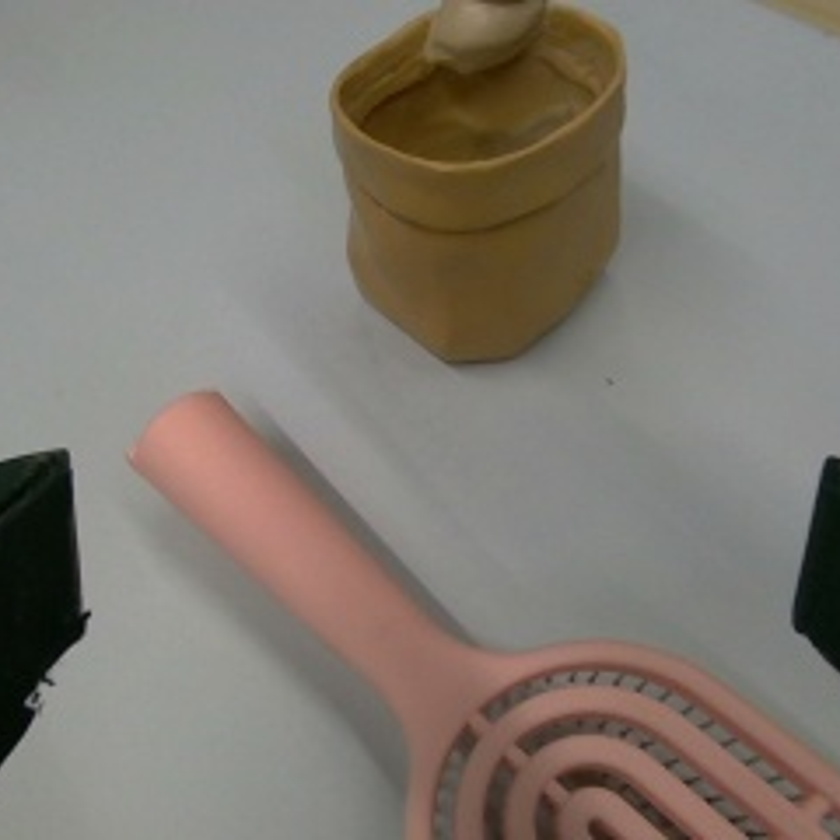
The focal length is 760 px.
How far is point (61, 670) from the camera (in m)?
0.199
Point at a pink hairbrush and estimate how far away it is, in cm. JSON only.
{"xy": [579, 743], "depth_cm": 14.8}
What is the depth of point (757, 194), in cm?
26.1
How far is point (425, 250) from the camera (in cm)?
19.7
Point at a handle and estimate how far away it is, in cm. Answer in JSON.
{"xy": [204, 456], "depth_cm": 19.0}
